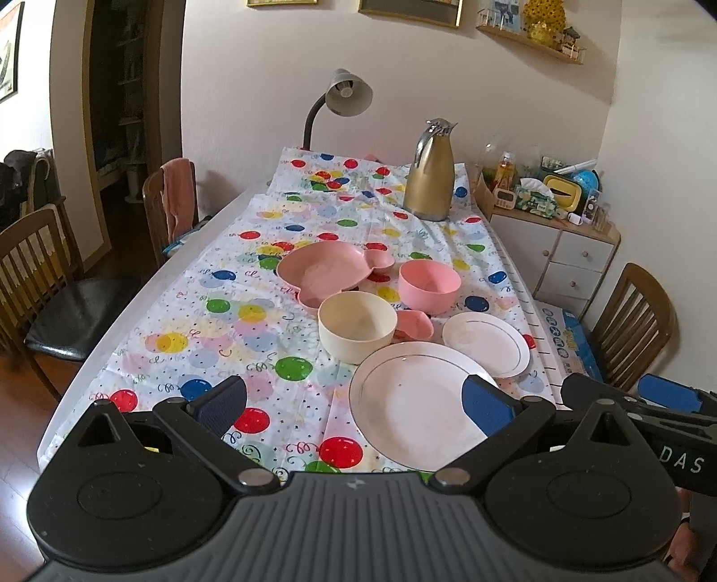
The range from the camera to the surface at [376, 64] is 104 cm.
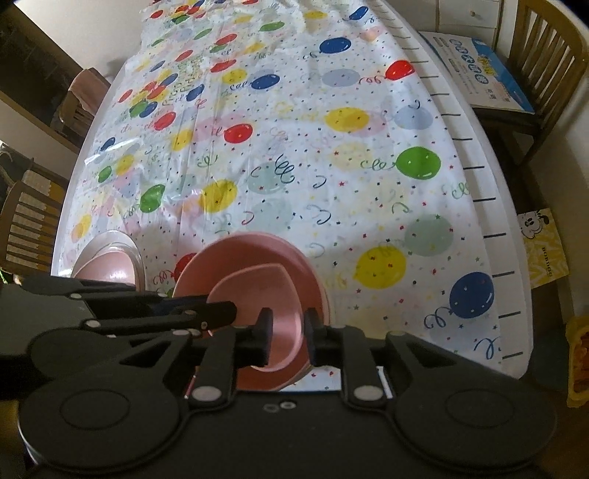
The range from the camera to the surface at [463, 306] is 20 cm.
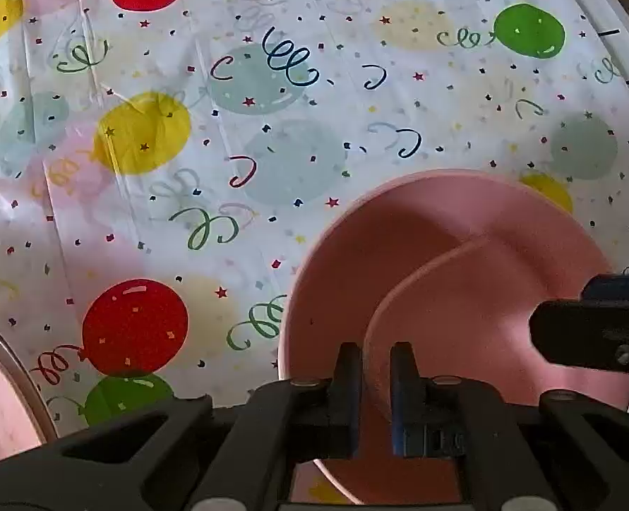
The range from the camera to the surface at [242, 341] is 23 cm.
